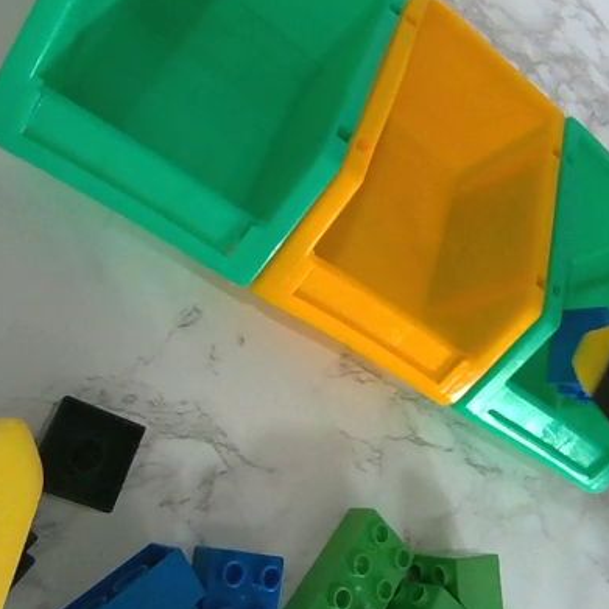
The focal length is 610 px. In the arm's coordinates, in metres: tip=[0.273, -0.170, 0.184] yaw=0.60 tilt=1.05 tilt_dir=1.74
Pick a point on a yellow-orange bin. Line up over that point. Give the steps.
Yellow-orange bin: at (464, 221)
Where the gripper would land: (89, 484)
Gap right in the image ~ 0.190 m
Gap up in the image ~ 0.156 m
Image right, in the arm's axes = (cos(yaw), sin(yaw)) = (cos(0.60), sin(0.60)) = (0.825, 0.565)
Image up, in the arm's axes = (-sin(yaw), cos(yaw)) = (-0.565, 0.825)
Move = gap right * image right + gap up * image up = 0.190 * (0.825, 0.565) + 0.156 * (-0.565, 0.825) = (0.069, 0.236) m
New position = tip + move = (0.273, -0.170) + (0.069, 0.236) = (0.342, 0.066) m
Distance to move = sqrt(0.069**2 + 0.236**2) = 0.246 m
Already lined up (within 0.02 m)? 0.246 >= 0.02, so no
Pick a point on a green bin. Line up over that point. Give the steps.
Green bin: at (217, 67)
Where the gripper would land: (89, 484)
Gap right in the image ~ 0.035 m
Gap up in the image ~ 0.209 m
Image right, in the arm's axes = (cos(yaw), sin(yaw)) = (cos(0.60), sin(0.60)) = (0.825, 0.565)
Image up, in the arm's axes = (-sin(yaw), cos(yaw)) = (-0.565, 0.825)
Move = gap right * image right + gap up * image up = 0.035 * (0.825, 0.565) + 0.209 * (-0.565, 0.825) = (-0.089, 0.192) m
New position = tip + move = (0.273, -0.170) + (-0.089, 0.192) = (0.184, 0.022) m
Distance to move = sqrt((-0.089)**2 + 0.192**2) = 0.212 m
Already lined up (within 0.02 m)? 0.212 >= 0.02, so no
